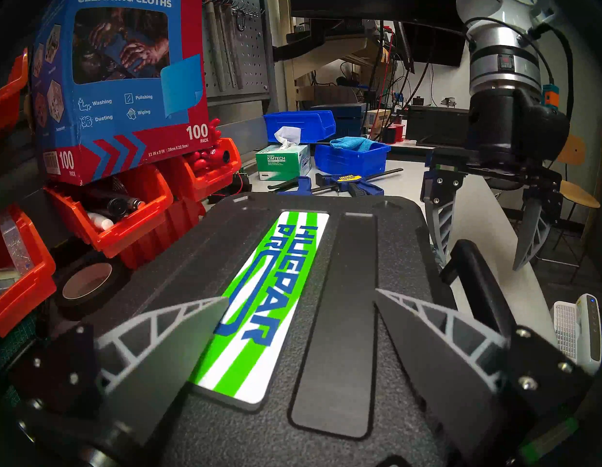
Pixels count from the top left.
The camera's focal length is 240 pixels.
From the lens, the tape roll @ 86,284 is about 11 inches away.
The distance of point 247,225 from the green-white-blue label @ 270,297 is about 3 inches.
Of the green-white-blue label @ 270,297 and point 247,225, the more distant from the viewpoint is point 247,225.
